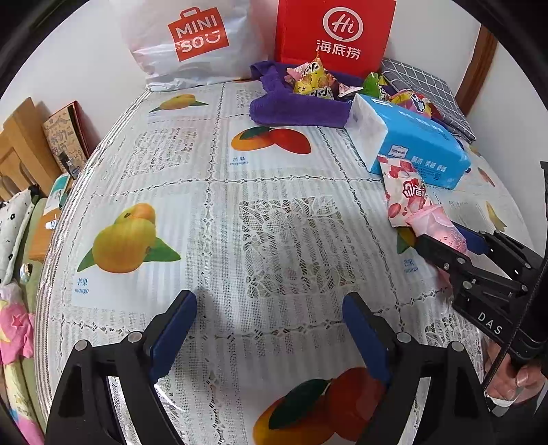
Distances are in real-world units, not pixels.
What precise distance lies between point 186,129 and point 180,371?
23.5 centimetres

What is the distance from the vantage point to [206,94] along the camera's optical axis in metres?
0.269

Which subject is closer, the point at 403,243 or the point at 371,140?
the point at 403,243

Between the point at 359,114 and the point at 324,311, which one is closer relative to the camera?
the point at 324,311

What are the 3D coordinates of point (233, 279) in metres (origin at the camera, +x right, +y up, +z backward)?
(-0.022, -0.025, -0.124)

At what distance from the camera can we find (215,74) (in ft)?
0.955

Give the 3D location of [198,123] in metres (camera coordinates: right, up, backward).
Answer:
(-0.085, 0.137, -0.215)

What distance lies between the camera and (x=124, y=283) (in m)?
0.112

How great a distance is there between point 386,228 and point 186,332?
160mm

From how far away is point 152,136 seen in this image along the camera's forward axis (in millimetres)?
199

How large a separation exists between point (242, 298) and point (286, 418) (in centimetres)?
7.5

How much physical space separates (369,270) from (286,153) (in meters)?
0.131

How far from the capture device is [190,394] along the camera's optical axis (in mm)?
84

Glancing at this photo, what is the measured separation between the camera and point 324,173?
0.182m

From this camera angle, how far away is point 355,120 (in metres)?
0.201

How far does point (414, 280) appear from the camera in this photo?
129mm

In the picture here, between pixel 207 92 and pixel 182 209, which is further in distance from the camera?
pixel 207 92
